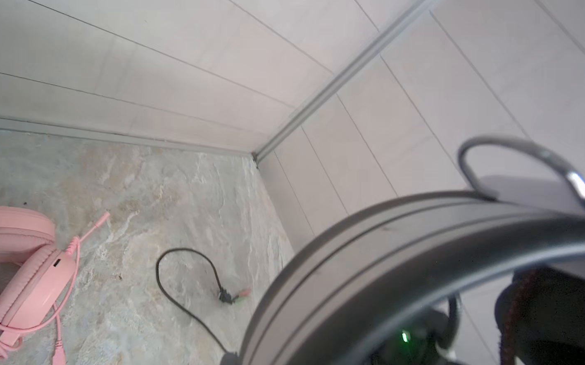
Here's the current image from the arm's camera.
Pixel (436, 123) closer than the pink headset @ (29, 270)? nope
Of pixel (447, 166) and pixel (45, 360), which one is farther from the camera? pixel (447, 166)
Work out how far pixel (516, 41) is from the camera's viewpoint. approximately 66.8 centimeters
